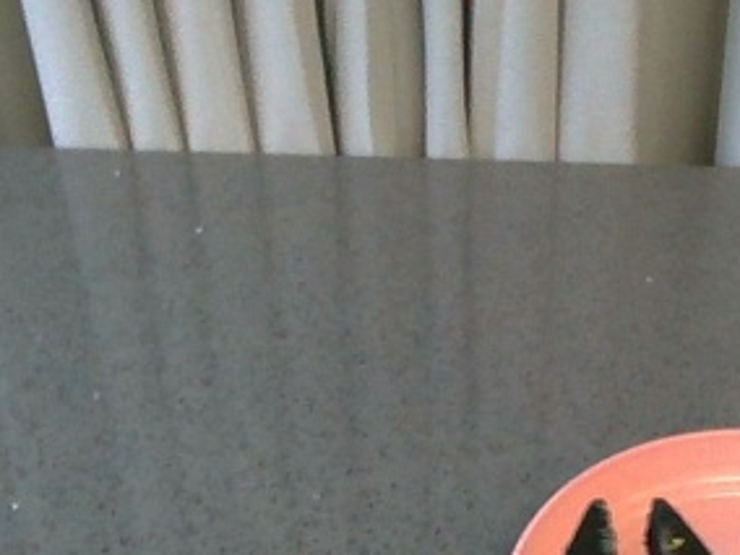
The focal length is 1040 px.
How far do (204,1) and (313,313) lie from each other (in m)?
0.236

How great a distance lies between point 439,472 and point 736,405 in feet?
0.464

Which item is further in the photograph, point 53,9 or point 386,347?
point 53,9

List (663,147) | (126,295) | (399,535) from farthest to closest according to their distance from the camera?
(663,147) > (126,295) > (399,535)

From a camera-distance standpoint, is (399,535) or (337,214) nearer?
(399,535)

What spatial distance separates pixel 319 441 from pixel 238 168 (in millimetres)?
300

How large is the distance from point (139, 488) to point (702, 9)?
456 mm

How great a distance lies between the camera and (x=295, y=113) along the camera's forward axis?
696mm

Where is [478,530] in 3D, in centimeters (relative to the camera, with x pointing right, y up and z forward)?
(4.2, -9.6, 39.3)

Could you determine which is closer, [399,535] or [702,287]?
[399,535]

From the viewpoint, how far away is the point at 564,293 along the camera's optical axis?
21.56 inches

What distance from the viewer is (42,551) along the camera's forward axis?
40.1 centimetres

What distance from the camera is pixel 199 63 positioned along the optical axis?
686 millimetres

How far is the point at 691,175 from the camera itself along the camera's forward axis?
67.0cm

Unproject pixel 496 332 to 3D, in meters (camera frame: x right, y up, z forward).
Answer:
(0.064, -0.027, 0.517)

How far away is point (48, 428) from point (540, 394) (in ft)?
0.706

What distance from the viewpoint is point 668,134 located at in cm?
68.7

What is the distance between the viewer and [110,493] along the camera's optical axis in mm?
428

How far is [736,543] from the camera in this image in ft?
1.216

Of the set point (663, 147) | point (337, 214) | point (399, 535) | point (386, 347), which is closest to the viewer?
point (399, 535)

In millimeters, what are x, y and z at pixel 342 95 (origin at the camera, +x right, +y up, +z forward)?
(-16, 119, 691)

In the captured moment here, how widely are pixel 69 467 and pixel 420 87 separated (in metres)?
0.352

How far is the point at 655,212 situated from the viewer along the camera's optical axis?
24.66 inches
